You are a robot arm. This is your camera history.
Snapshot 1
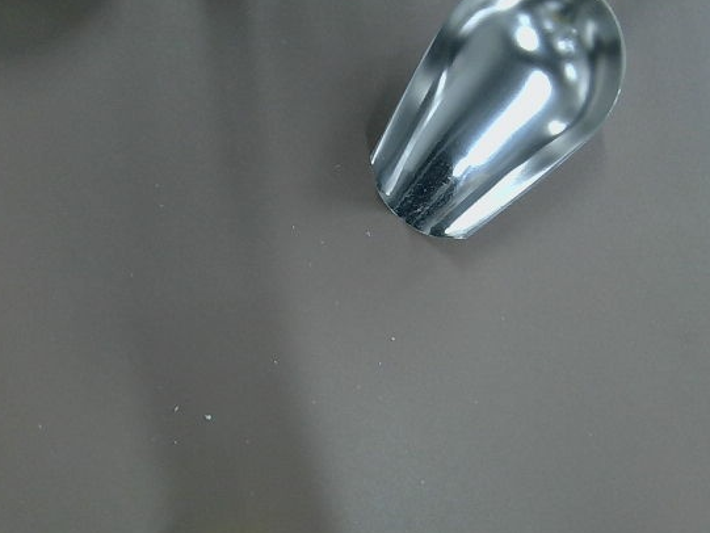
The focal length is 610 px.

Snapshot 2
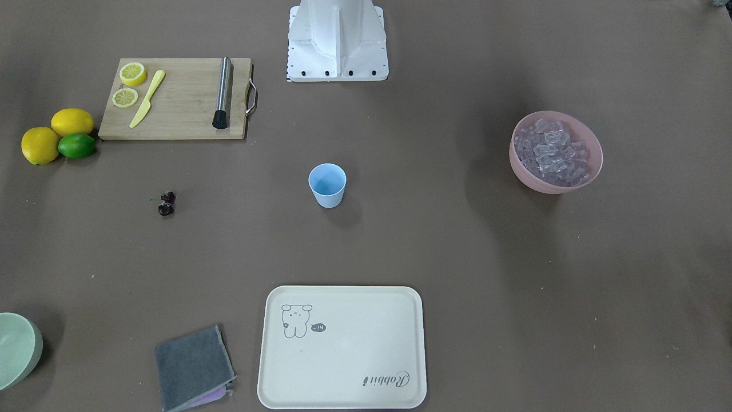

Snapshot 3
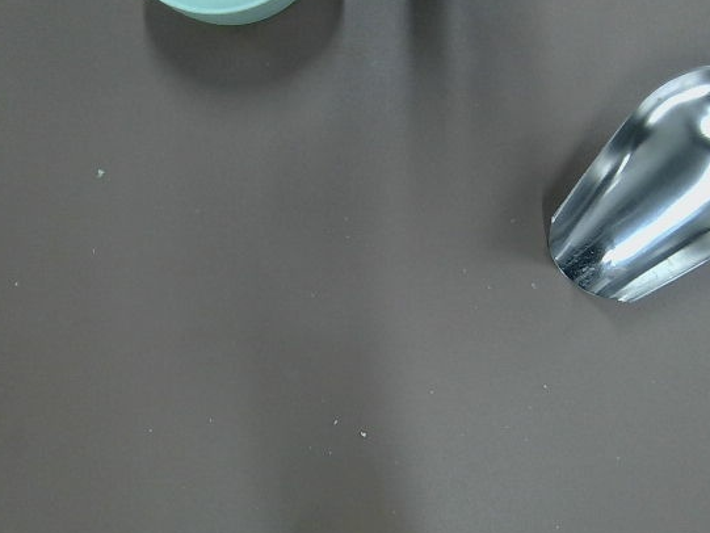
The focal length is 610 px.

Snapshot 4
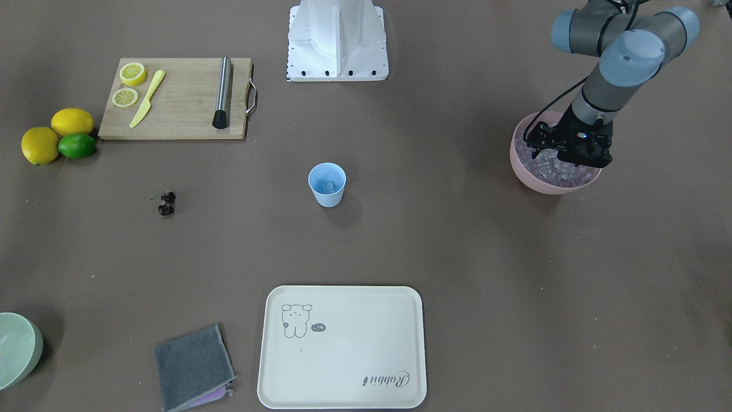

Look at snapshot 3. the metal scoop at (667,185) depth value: 35.4 centimeters
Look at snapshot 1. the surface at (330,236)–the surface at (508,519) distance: 20.0 centimeters
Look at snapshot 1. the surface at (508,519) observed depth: 35.9 centimeters
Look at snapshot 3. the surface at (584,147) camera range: 38.5 centimeters
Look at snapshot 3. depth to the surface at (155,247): 41.1 centimeters
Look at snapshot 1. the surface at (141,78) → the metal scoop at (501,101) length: 20.8 centimeters
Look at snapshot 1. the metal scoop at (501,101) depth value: 33.0 centimeters
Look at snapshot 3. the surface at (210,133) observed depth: 41.1 centimeters
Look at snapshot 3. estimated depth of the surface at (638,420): 37.3 centimeters
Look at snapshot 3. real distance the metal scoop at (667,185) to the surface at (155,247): 32.4 centimeters
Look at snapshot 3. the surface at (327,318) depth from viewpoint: 39.6 centimeters
